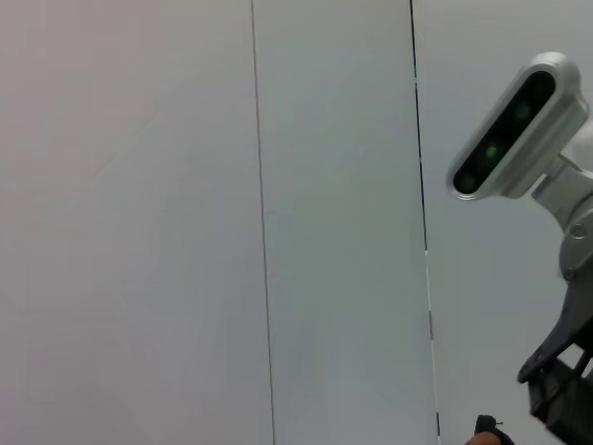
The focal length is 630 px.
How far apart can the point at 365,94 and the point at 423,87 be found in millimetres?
148

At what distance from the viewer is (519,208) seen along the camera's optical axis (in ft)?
2.97

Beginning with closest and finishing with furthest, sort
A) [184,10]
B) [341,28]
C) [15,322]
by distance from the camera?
[15,322], [184,10], [341,28]

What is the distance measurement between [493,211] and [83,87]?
2.039 ft

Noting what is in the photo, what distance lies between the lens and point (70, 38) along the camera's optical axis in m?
0.50

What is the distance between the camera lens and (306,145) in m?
0.75

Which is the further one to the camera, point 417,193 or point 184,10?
point 417,193

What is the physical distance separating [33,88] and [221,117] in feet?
0.66

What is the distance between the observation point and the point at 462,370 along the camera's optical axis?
949 millimetres

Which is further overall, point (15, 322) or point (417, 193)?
point (417, 193)

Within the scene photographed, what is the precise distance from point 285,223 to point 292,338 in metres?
0.13

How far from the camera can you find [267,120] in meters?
0.69

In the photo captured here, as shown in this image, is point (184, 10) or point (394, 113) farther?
point (394, 113)

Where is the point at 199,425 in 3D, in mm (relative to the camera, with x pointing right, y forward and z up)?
(-89, 578, -186)

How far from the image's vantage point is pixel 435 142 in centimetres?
96.2

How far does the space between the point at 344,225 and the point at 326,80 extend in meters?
0.18

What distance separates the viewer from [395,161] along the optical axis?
919 mm

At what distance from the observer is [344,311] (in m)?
0.79

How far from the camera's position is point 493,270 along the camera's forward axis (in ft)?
3.04

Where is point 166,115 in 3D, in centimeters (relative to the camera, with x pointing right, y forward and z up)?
(-11.8, 57.6, 9.7)

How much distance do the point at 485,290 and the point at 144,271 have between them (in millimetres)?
567

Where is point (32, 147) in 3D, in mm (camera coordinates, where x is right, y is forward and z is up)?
(-194, 469, 55)

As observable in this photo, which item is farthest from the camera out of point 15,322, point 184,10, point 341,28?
point 341,28
